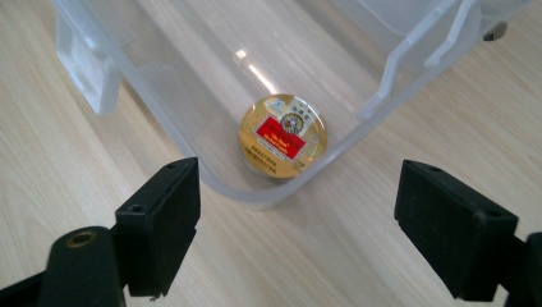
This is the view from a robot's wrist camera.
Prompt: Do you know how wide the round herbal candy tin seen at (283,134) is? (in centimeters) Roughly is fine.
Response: 7 cm.

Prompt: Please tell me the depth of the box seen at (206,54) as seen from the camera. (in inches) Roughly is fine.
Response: 11 in.

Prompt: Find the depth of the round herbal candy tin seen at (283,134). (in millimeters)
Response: 215 mm.

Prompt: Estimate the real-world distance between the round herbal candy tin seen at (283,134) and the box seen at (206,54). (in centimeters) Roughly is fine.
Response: 12 cm.

